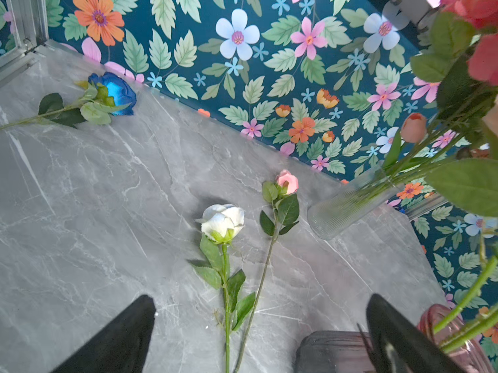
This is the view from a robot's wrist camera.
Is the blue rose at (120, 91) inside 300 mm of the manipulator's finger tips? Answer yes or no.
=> No.
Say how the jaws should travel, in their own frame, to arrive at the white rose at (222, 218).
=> 66 mm left, 124 mm down, 227 mm forward.
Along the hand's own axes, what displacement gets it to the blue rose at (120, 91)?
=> 249 mm left, 42 mm up, 347 mm forward.
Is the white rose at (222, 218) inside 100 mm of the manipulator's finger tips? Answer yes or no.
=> No.
